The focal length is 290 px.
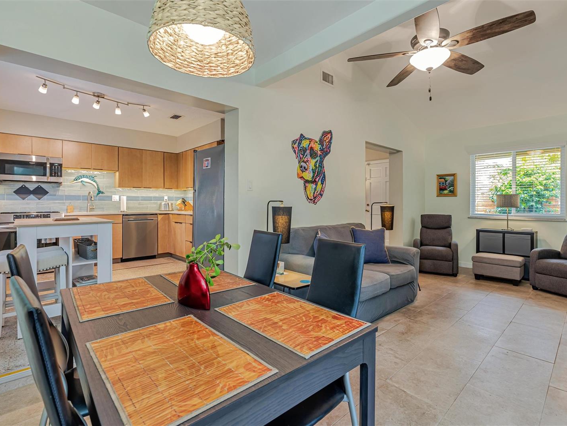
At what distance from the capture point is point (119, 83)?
2.52 m

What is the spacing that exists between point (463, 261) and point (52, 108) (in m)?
7.70

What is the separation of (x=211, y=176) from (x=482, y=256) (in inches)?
173

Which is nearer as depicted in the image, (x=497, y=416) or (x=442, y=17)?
(x=497, y=416)

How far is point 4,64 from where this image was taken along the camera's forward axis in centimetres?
321

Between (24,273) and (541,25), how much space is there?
5194 millimetres

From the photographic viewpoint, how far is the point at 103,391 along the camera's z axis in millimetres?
754

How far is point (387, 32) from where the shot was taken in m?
3.75

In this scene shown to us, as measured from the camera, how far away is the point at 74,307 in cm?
133

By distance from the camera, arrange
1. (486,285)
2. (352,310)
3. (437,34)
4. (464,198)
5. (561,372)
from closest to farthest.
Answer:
(352,310), (561,372), (437,34), (486,285), (464,198)

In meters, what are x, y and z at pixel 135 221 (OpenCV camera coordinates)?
(-2.91, 0.18, 5.74)

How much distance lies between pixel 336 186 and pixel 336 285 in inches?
117

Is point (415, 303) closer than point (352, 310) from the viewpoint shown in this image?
No

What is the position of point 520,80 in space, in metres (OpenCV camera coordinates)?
(3.45, -1.92, 4.27)

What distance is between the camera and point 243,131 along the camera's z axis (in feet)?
10.7

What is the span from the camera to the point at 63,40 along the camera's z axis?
2.15 meters

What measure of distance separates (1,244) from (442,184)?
25.2ft

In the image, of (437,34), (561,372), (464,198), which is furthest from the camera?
(464,198)

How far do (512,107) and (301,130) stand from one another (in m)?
3.69

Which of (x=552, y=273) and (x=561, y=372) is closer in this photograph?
(x=561, y=372)

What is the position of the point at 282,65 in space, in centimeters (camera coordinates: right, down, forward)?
(-1, -151, 301)

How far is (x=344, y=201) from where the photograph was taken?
458 centimetres

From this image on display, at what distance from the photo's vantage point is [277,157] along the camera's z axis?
362 cm
